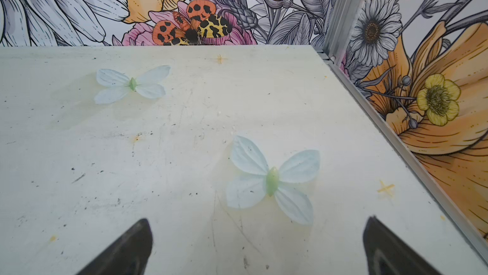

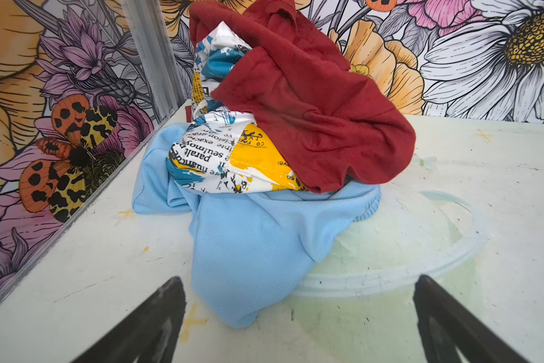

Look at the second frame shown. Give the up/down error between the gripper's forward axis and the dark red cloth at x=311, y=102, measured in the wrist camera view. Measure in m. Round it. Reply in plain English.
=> It's 0.03 m up.
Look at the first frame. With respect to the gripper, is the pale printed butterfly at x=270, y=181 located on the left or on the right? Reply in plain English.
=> From what I can see, right.
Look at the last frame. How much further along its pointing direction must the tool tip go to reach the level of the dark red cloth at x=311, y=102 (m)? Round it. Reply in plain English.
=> Close to 0.16 m.
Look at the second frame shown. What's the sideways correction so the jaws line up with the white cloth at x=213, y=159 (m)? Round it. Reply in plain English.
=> Estimate: 0.07 m to the left.
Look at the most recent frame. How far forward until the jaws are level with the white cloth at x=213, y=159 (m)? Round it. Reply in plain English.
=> Around 0.11 m to go.
